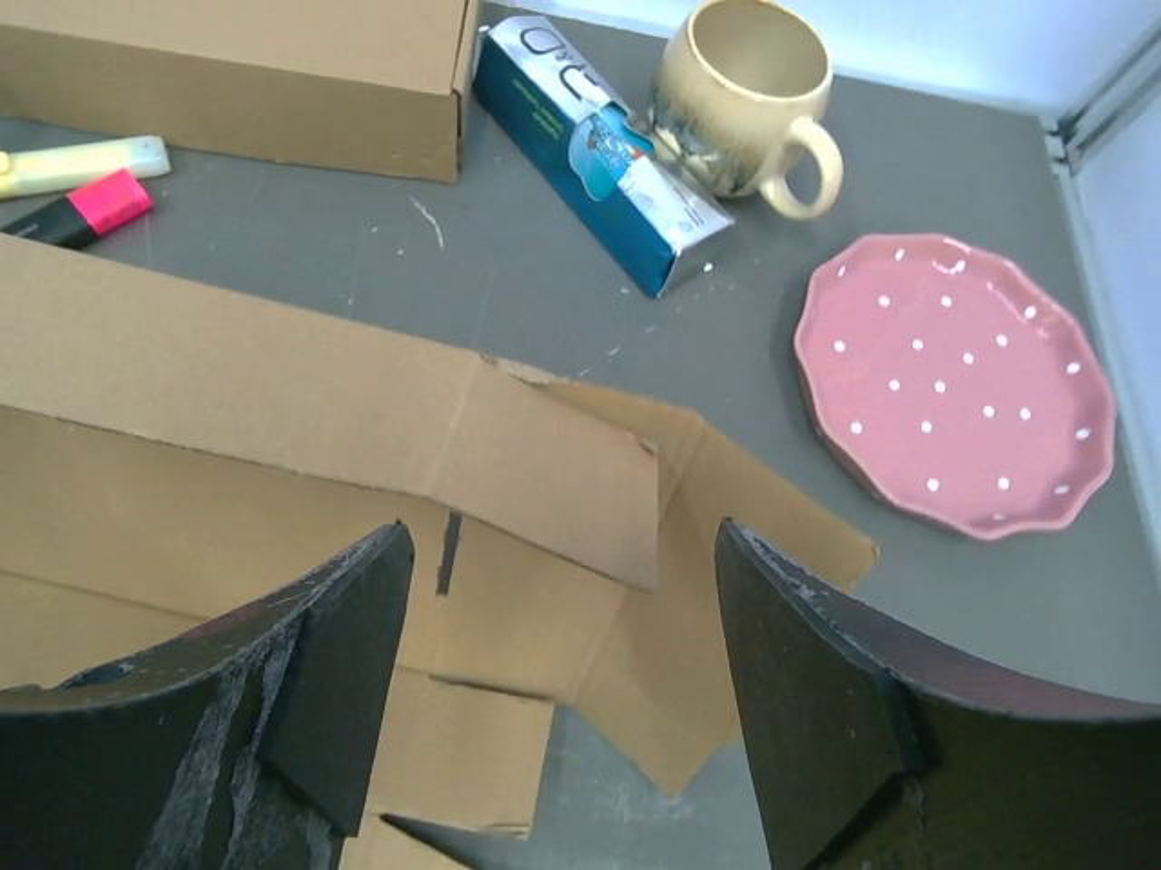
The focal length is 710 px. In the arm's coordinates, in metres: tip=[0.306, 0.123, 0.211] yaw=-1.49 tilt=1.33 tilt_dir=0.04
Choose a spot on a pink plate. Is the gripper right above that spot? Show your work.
Pink plate: pixel (962, 394)
Spot straight below the gripper: (508, 668)
Error right in the image ≈ 0.259 m
Error up in the image ≈ 0.160 m
Image right, in the arm's axes = (cos(yaw), sin(yaw)) = (cos(-1.49), sin(-1.49)) = (0.081, -0.997)
Image up, in the arm's axes = (-sin(yaw), cos(yaw)) = (0.997, 0.081)
Move = error right · image right + error up · image up = 0.259 · (0.081, -0.997) + 0.160 · (0.997, 0.081) = (0.180, -0.245) m
Goal = tip + move = (0.306, 0.123) + (0.180, -0.245) = (0.486, -0.122) m
Distance to move = √(0.180² + (-0.245)²) = 0.304 m
Lined up (within 0.02 m)? 0.304 ≥ 0.02, so no
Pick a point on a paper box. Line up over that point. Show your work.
Paper box: pixel (204, 439)
Spot straight below the gripper: (508, 668)
Error right in the image ≈ -0.081 m
Error up in the image ≈ 0.025 m
Image right, in the arm's axes = (cos(yaw), sin(yaw)) = (cos(-1.49), sin(-1.49)) = (0.081, -0.997)
Image up, in the arm's axes = (-sin(yaw), cos(yaw)) = (0.997, 0.081)
Move = error right · image right + error up · image up = -0.081 · (0.081, -0.997) + 0.025 · (0.997, 0.081) = (0.018, 0.083) m
Goal = tip + move = (0.306, 0.123) + (0.018, 0.083) = (0.324, 0.206) m
Distance to move = √(0.018² + 0.083²) = 0.085 m
Lined up already (within 0.02 m)? 0.085 ≥ 0.02, so no
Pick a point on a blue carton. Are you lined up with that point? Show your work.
Blue carton: pixel (550, 100)
Spot straight below the gripper: (508, 668)
Error right in the image ≈ 0.008 m
Error up in the image ≈ 0.313 m
Image right, in the arm's axes = (cos(yaw), sin(yaw)) = (cos(-1.49), sin(-1.49)) = (0.081, -0.997)
Image up, in the arm's axes = (-sin(yaw), cos(yaw)) = (0.997, 0.081)
Move = error right · image right + error up · image up = 0.008 · (0.081, -0.997) + 0.313 · (0.997, 0.081) = (0.313, 0.017) m
Goal = tip + move = (0.306, 0.123) + (0.313, 0.017) = (0.619, 0.140) m
Distance to move = √(0.313² + 0.017²) = 0.313 m
Lined up (within 0.02 m)? 0.313 ≥ 0.02, so no
